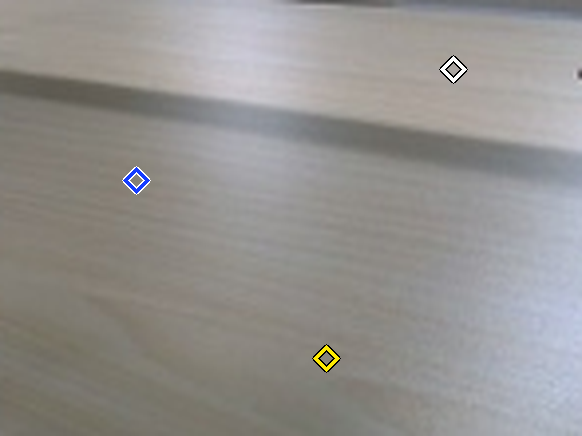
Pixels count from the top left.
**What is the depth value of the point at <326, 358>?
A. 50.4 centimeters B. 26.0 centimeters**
B. 26.0 centimeters

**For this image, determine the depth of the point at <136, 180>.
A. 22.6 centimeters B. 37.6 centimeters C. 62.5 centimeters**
B. 37.6 centimeters

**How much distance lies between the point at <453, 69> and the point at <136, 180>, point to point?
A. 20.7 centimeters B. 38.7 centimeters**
A. 20.7 centimeters

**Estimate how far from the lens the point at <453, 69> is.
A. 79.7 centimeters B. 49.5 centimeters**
B. 49.5 centimeters

